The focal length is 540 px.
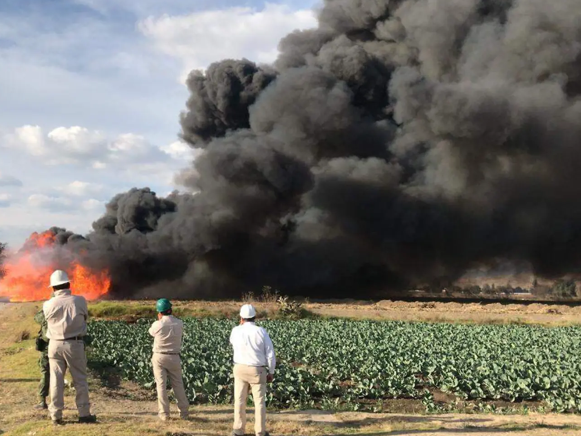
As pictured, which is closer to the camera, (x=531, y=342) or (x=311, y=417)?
(x=311, y=417)

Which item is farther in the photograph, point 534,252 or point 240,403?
point 534,252

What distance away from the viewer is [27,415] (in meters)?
9.64

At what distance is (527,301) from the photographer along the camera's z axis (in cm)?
5755

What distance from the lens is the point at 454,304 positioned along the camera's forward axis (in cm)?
5030

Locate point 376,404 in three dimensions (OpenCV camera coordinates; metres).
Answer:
(1.99, 4.37, 12.82)

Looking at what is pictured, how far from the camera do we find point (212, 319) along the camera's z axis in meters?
34.5

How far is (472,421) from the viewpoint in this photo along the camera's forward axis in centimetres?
1116

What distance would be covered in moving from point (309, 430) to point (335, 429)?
1.81 ft

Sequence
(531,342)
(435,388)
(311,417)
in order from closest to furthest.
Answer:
(311,417) < (435,388) < (531,342)

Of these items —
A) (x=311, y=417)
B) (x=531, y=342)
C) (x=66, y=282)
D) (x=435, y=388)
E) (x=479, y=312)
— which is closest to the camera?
(x=66, y=282)

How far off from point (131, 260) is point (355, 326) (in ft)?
96.6

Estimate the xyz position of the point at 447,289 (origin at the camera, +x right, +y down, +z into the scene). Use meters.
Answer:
(22.65, 10.42, 80.25)

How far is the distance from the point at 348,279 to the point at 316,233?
330 inches

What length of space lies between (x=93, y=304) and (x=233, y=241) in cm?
1982

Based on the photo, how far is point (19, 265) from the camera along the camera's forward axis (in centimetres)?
5064

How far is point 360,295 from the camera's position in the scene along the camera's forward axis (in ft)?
209

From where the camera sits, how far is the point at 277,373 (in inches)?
558

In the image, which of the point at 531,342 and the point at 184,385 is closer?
the point at 184,385

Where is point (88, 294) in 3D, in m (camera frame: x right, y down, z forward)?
(-18.70, 7.10, 49.38)

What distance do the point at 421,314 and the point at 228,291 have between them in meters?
23.4

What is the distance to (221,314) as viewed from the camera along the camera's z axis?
37651mm

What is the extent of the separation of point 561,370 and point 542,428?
17.8ft
